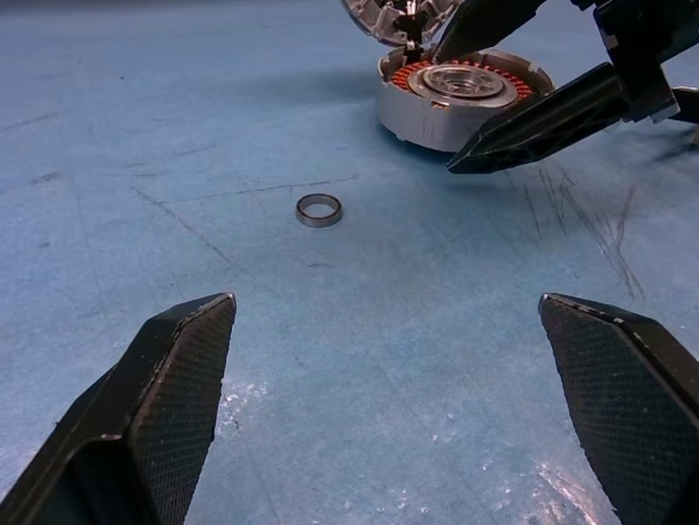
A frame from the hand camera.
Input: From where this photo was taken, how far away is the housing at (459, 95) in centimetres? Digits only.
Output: 23.6
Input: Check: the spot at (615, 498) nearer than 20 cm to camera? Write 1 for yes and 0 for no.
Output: 1
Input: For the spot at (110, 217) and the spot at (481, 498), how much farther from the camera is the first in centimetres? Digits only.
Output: 7.5
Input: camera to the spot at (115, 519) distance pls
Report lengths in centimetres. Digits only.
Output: 6.0
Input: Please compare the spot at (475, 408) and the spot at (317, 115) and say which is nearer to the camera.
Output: spot at (475, 408)
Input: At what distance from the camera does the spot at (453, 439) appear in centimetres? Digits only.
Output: 12.7
